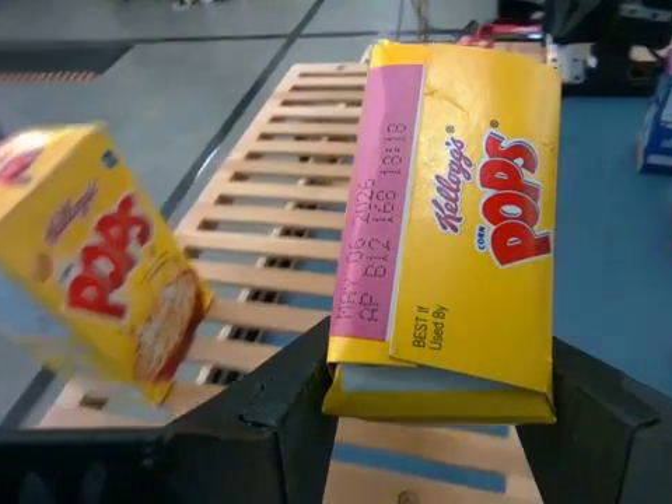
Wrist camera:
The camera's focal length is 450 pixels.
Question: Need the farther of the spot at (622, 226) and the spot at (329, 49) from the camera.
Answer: spot at (329, 49)

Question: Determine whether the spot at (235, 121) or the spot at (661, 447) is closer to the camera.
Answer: spot at (661, 447)

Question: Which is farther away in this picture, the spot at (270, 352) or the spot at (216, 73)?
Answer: spot at (216, 73)

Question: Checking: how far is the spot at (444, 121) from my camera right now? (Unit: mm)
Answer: 78

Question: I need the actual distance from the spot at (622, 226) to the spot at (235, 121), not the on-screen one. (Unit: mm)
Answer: 2261

